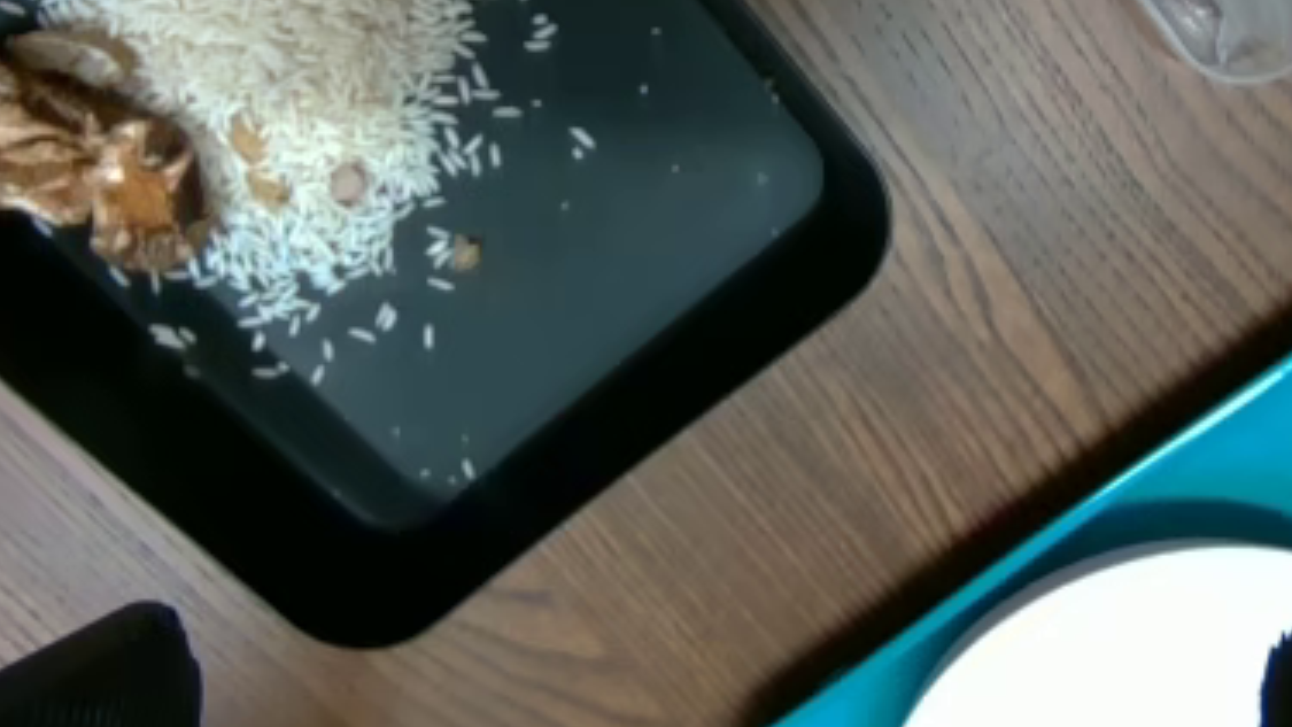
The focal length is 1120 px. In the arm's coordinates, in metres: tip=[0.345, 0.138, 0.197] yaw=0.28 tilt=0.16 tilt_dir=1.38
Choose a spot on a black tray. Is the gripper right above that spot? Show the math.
Black tray: at (680, 249)
Going straight down, the gripper lands at: (677, 160)
Offset right in the picture: about 0.000 m
Offset up in the picture: about -0.024 m
Picture right, in the arm's axes = (cos(yaw), sin(yaw)) = (cos(0.28), sin(0.28)) = (0.961, 0.276)
Picture up, in the arm's axes = (-sin(yaw), cos(yaw)) = (-0.276, 0.961)
Move = offset right * picture right + offset up * picture up = 0.000 * (0.961, 0.276) + (-0.024) * (-0.276, 0.961) = (0.007, -0.023) m
Goal = tip + move = (0.345, 0.138) + (0.007, -0.023) = (0.352, 0.115) m
Length of the move = sqrt(0.007^2 + (-0.023)^2) = 0.024 m
Lined up (within 0.02 m)? 0.024 >= 0.02, so no
